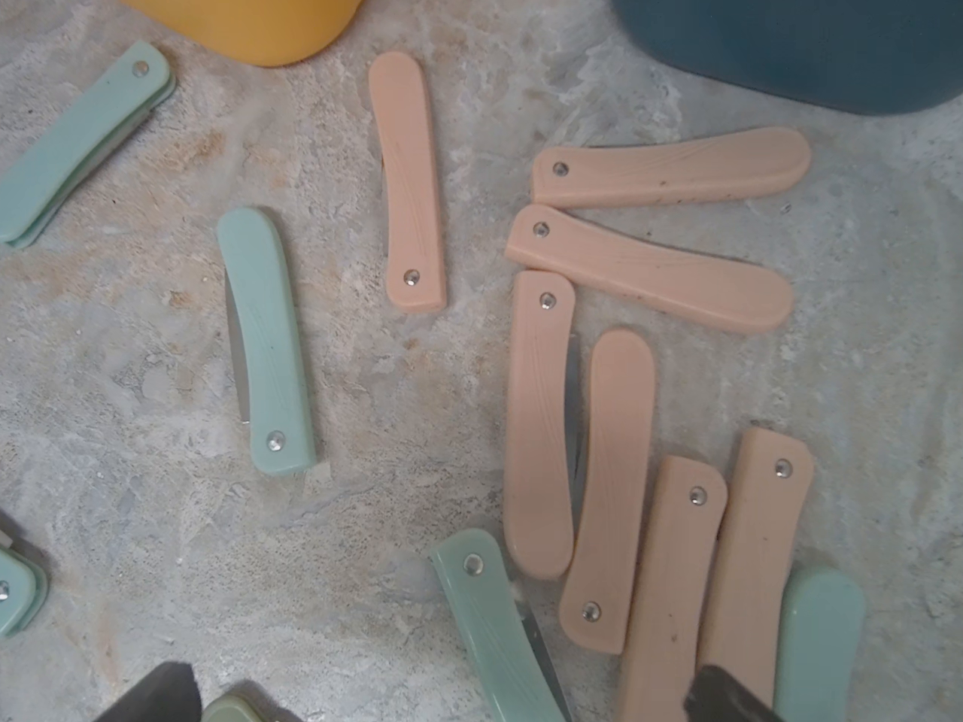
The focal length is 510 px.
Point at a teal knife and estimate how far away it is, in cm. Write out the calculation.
Position in the image: (135, 86)
Edges: (53, 124), (97, 165)
Size in pixels = √((97 - 53)² + (165 - 124)²) = 60 px
Actual size ≈ 2.4 cm
Distance from the camera = focal length · actual size / size in pixels = 510 · 2.4 / 60 = 20.4 cm
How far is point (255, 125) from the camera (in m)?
0.21
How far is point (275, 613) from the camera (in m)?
0.18
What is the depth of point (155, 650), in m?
0.18
